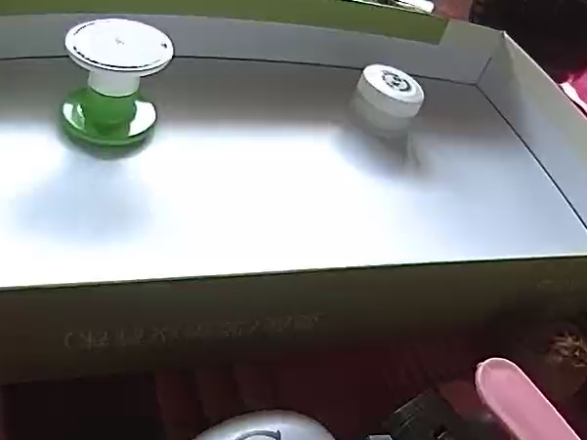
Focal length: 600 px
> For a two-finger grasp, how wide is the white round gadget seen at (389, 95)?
26 millimetres
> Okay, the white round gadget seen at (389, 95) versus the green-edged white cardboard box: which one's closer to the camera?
the green-edged white cardboard box
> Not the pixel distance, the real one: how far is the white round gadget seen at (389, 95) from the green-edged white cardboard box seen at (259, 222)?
81 millimetres
